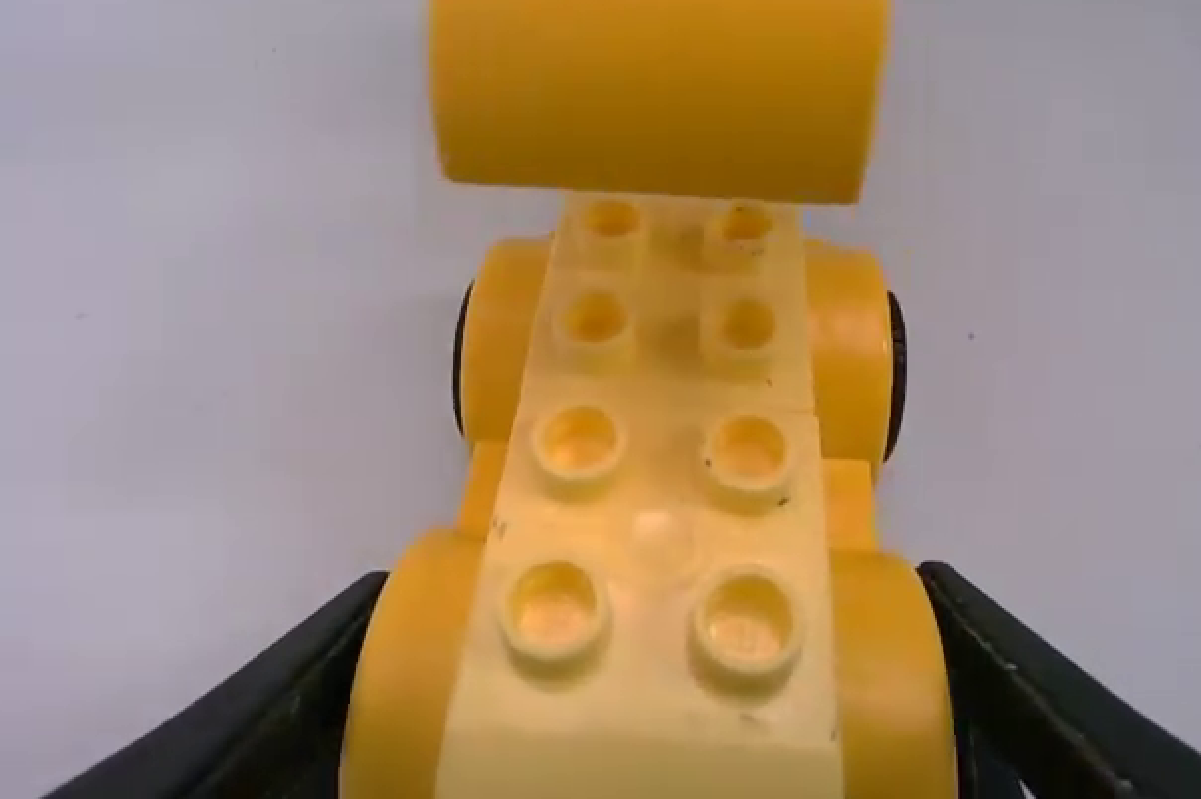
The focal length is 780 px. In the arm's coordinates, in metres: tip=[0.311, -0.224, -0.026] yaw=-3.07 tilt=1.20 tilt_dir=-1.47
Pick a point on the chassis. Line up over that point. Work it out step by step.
Chassis: at (657, 523)
Spot straight below the gripper: (657, 611)
Error right in the picture: about 0.002 m
Error up in the picture: about -0.002 m
Picture right, in the arm's axes = (cos(yaw), sin(yaw)) = (cos(-3.07), sin(-3.07)) = (-0.997, -0.072)
Picture up, in the arm's axes = (-sin(yaw), cos(yaw)) = (0.072, -0.997)
Move = error right * picture right + error up * picture up = 0.002 * (-0.997, -0.072) + (-0.002) * (0.072, -0.997) = (-0.002, 0.002) m
Target = tip + move = (0.311, -0.224) + (-0.002, 0.002) = (0.309, -0.222) m
Distance to move = sqrt((-0.002)^2 + 0.002^2) = 0.003 m
Already lined up (within 0.02 m)? 0.003 < 0.02, so yes
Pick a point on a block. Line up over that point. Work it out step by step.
Block: at (657, 24)
Spot straight below the gripper: (657, 611)
Error right in the picture: about 0.005 m
Error up in the picture: about 0.014 m
Picture right, in the arm's axes = (cos(yaw), sin(yaw)) = (cos(-3.07), sin(-3.07)) = (-0.997, -0.072)
Picture up, in the arm's axes = (-sin(yaw), cos(yaw)) = (0.072, -0.997)
Move = error right * picture right + error up * picture up = 0.005 * (-0.997, -0.072) + 0.014 * (0.072, -0.997) = (-0.004, -0.014) m
Target = tip + move = (0.311, -0.224) + (-0.004, -0.014) = (0.307, -0.238) m
Distance to move = sqrt((-0.004)^2 + (-0.014)^2) = 0.015 m
Already lined up (within 0.02 m)? 0.015 < 0.02, so yes
